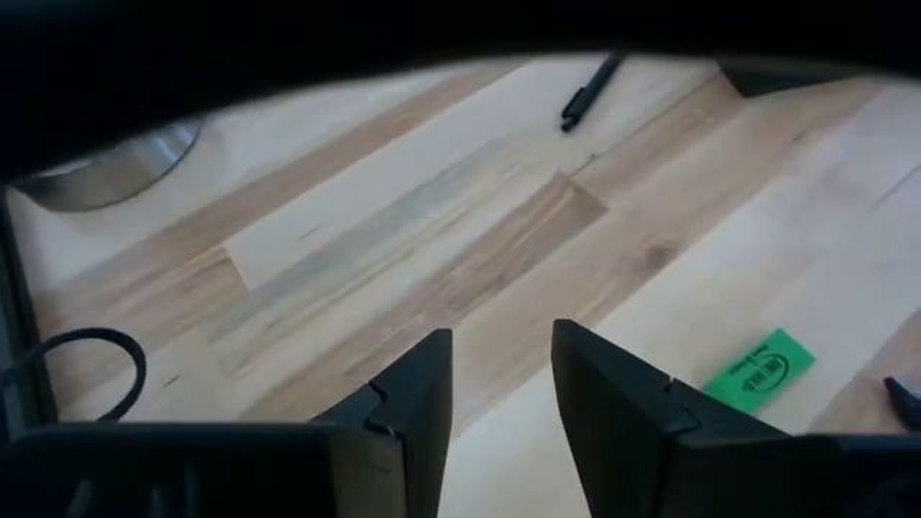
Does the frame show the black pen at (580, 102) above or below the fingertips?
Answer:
In the frame, the black pen at (580, 102) is above the fingertips.
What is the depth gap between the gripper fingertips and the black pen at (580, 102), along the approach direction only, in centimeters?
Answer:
22.4 centimeters more.
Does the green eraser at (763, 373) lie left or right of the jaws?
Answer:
Hmm, right.
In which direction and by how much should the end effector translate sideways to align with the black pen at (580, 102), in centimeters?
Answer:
My estimate is 6.5 centimeters right.
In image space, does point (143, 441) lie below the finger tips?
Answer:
Yes.
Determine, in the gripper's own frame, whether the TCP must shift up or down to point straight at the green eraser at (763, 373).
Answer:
Go down.
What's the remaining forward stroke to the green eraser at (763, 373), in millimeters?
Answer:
Looks like 74 millimeters.
